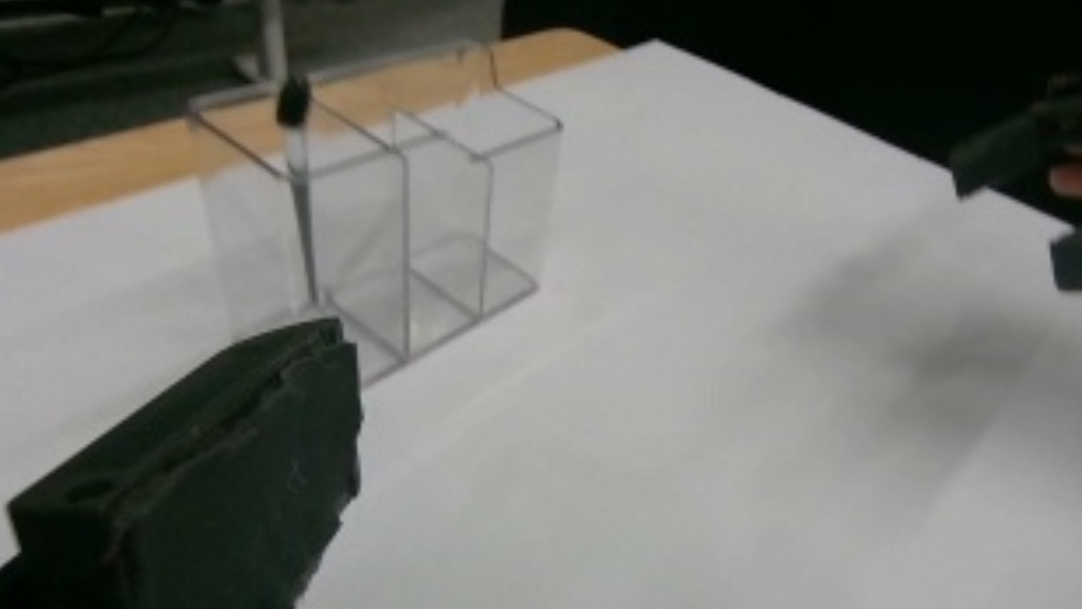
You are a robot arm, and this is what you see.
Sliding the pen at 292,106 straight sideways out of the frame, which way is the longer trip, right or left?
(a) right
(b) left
(a)
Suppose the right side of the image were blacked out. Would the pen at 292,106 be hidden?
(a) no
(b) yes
(a)
